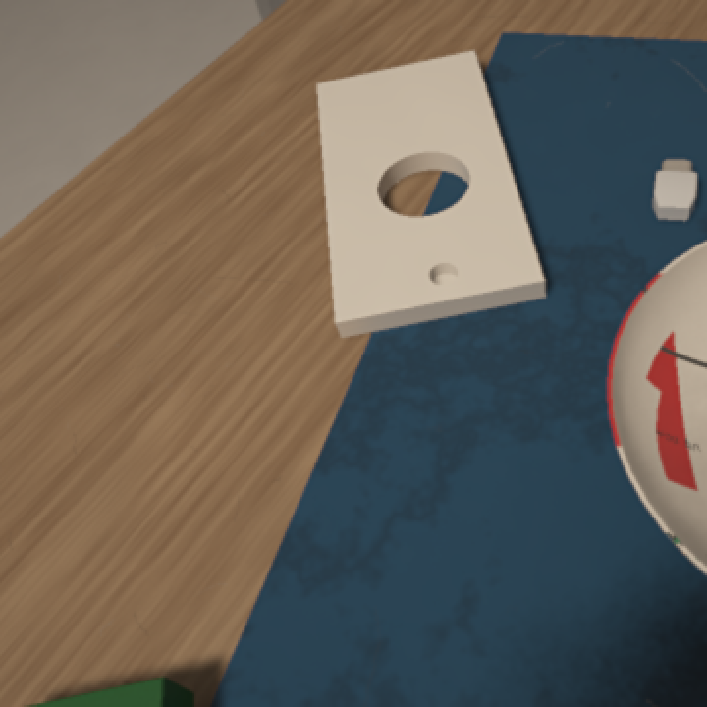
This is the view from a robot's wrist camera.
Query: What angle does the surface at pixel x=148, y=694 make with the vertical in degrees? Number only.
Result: 90
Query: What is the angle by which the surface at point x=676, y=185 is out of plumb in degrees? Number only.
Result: 89
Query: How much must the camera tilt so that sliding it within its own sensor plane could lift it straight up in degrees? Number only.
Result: 52
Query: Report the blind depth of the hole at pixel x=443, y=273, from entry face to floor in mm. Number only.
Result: 6
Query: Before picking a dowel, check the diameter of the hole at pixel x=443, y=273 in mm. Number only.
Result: 10
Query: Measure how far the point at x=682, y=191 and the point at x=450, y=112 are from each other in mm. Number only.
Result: 105
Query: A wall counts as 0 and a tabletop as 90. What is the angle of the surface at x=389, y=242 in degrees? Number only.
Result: 90
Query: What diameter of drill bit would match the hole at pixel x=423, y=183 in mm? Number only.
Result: 37
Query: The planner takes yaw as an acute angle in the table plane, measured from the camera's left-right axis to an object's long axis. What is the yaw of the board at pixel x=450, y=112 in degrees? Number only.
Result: 86
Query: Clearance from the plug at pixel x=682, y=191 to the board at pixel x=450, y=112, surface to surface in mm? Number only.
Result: 48
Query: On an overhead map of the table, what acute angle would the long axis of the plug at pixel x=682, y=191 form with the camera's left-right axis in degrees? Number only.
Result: 73
